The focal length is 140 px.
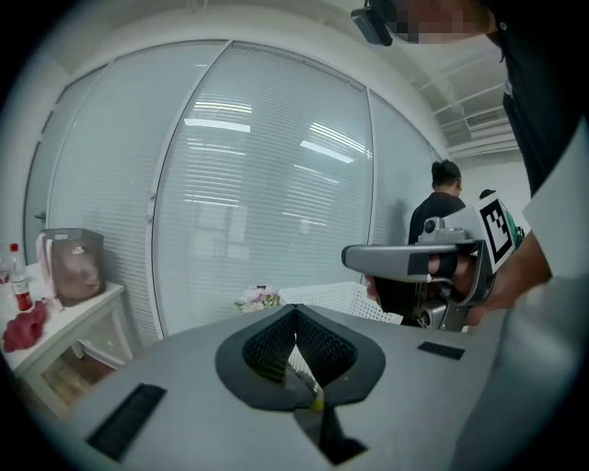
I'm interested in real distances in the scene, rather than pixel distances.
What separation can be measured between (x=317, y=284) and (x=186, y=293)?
0.643m

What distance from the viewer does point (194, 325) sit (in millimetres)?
523

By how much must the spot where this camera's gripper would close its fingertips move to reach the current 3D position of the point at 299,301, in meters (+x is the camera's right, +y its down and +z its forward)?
(0.007, 0.172, 0.345)

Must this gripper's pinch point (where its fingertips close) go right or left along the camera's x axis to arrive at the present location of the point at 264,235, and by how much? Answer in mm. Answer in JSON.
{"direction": "left", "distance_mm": 143}

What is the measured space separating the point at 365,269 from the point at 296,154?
672 millimetres

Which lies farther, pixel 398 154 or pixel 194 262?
pixel 398 154

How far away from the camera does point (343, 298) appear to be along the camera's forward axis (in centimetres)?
55.7

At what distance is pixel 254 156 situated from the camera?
558 millimetres

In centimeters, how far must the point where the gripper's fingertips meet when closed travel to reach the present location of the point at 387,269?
7.2

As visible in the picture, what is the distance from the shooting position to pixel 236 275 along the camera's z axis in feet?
1.895

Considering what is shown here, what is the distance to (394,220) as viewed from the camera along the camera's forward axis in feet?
2.882

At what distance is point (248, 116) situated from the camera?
52.5 centimetres

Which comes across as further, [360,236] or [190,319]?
[360,236]

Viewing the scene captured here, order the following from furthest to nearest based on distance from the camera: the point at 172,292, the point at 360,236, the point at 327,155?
the point at 360,236
the point at 327,155
the point at 172,292

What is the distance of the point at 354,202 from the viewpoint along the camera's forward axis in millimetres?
755

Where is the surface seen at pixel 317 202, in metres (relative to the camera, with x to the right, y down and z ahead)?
(0.109, -0.167, 0.678)

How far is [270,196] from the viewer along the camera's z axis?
0.599m

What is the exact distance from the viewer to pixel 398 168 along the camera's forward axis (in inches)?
34.55

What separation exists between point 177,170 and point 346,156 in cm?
85.8

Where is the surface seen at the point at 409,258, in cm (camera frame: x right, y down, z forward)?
(8.8, 1.7, 8.8)

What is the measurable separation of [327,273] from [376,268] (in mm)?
662

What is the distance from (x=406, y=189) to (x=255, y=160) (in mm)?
1130

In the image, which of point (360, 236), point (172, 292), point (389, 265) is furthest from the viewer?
point (360, 236)

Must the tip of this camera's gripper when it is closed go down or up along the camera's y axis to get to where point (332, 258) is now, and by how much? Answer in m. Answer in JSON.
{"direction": "down", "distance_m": 0.065}

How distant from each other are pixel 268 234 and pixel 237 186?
24.6 cm

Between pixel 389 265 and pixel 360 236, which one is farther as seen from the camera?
pixel 360 236

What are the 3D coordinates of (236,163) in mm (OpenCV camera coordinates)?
(-251, -317, 536)
